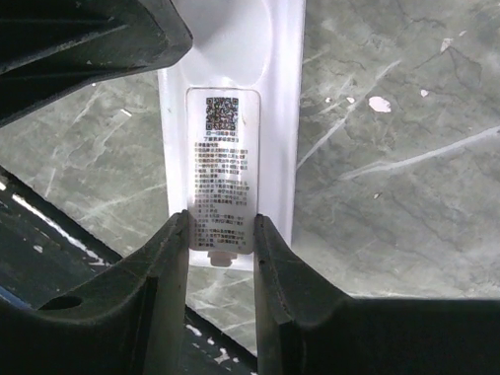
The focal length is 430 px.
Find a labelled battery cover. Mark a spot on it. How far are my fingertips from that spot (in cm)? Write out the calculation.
Where the fingertips would meet: at (221, 222), depth ≈ 14.9 cm
Labelled battery cover: at (223, 109), depth ≈ 13.9 cm
Forward = object depth - fingertip depth = 13.9 - 14.9 = -1.0 cm
Right of the fingertips ≈ 0.1 cm
Down from the fingertips ≈ -3.8 cm
Straight-line distance = √(forward² + right² + down²) = √((-1.0)² + 0.1² + (-3.8)²) = 3.9 cm
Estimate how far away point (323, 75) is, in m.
0.153
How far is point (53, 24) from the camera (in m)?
0.079
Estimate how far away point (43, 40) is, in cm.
7.8
